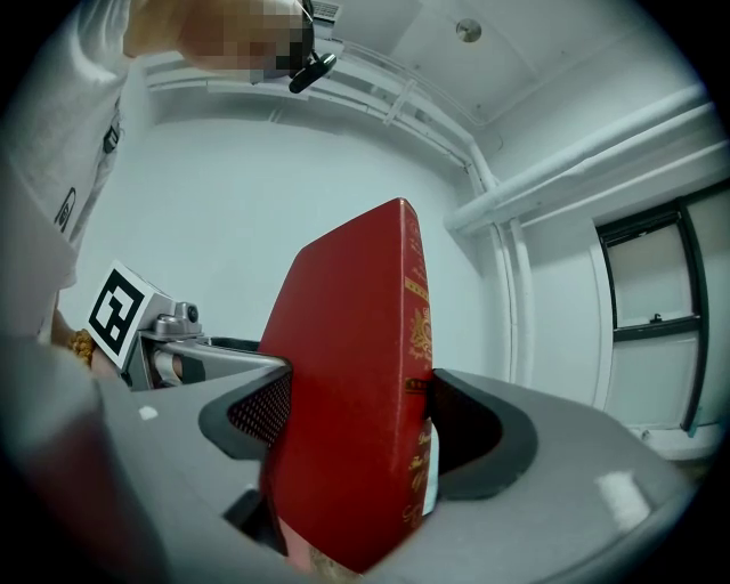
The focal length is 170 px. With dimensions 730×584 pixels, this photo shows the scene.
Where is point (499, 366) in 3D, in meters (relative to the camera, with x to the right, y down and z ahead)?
(1.349, 0.765, 1.337)

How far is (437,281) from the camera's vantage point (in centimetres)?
129.7

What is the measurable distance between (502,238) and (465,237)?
1.292ft

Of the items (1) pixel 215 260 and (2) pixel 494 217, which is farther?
(2) pixel 494 217

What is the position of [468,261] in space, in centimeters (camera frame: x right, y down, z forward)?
(104.9, -26.4, 152.1)

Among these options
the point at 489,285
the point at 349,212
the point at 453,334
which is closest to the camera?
the point at 349,212

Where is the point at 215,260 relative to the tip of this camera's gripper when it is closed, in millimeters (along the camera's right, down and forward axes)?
(-735, -195, 608)

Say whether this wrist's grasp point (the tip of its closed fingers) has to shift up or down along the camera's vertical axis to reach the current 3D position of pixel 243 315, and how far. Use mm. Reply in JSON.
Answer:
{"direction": "down", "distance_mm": 78}

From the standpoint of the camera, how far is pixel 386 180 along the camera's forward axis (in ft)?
4.086

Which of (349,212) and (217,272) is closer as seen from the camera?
(217,272)

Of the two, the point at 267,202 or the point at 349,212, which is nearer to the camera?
the point at 267,202

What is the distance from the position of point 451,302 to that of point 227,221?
1.644 meters

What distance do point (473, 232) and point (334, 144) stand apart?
152.7 centimetres

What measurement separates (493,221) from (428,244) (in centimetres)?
63.6

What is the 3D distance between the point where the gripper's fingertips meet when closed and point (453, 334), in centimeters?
144.5

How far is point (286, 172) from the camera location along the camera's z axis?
93.1 centimetres

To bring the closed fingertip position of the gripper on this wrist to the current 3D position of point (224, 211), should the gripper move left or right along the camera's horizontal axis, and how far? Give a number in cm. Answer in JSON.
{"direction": "left", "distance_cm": 74.8}

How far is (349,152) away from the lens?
45.38 inches

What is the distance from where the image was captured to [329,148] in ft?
3.553

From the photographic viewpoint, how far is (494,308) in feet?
4.747

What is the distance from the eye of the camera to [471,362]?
1.351 m

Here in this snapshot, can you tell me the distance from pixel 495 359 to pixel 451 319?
2.453ft

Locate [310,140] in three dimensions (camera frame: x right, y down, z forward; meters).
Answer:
(-0.378, -1.111, 1.032)

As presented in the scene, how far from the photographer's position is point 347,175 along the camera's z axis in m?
1.105

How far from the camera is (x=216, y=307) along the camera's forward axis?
0.690 metres

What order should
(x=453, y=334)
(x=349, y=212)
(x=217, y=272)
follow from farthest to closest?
1. (x=453, y=334)
2. (x=349, y=212)
3. (x=217, y=272)

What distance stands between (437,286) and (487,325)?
80.7 centimetres
